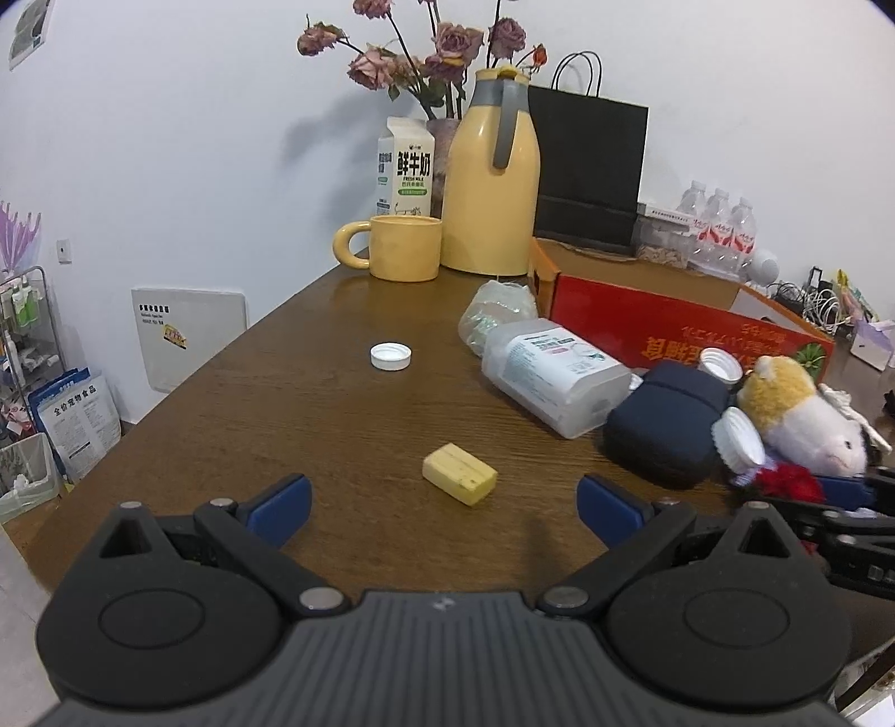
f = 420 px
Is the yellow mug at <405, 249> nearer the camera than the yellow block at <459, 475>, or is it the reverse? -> yellow block
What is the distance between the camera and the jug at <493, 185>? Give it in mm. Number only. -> 528
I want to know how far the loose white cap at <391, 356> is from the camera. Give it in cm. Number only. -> 30.8
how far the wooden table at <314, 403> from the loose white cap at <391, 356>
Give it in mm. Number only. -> 73
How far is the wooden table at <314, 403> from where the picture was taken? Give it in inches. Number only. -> 10.2
